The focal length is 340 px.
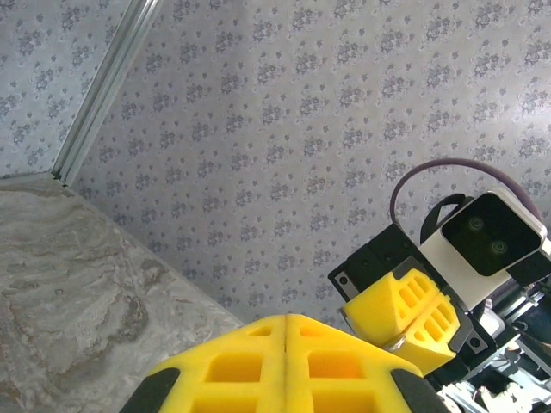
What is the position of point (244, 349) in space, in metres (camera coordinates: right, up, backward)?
(-0.007, -0.030, -0.071)

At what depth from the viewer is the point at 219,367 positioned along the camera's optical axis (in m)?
0.071

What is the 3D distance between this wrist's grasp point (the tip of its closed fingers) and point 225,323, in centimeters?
72.0

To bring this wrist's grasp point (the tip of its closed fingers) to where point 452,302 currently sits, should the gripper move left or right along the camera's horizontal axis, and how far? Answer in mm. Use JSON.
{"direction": "right", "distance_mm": 100}

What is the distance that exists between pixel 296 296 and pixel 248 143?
1.278 feet

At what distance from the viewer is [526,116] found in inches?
25.74

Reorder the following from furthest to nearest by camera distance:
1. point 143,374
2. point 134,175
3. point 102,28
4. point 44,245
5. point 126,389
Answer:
point 134,175 → point 102,28 → point 44,245 → point 143,374 → point 126,389

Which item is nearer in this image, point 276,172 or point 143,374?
point 143,374

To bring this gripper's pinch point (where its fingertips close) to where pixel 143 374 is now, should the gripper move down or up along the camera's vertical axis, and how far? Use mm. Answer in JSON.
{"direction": "down", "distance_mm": 239}

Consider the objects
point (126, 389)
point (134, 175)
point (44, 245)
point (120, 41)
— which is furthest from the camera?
point (134, 175)

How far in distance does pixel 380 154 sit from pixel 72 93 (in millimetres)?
690

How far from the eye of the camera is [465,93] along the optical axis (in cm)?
66.5

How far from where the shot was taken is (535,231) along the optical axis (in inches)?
7.31

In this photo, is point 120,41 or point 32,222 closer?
point 32,222

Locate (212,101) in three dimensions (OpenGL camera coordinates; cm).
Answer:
(-15.3, 24.1, -76.6)

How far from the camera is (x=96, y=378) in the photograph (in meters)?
0.498

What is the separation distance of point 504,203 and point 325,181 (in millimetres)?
573

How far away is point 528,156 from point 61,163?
1064mm

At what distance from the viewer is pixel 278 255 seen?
2.699 ft

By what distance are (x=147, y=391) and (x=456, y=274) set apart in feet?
0.691

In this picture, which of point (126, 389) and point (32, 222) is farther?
point (32, 222)

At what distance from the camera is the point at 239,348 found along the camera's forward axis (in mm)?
71

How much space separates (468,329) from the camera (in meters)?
0.187

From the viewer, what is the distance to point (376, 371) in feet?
0.204

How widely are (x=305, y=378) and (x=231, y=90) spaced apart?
75.9cm

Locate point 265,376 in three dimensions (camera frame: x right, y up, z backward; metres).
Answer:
(-0.003, -0.031, -0.062)

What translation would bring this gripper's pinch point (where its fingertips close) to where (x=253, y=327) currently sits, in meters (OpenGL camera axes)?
(-0.008, 0.006, 0.011)
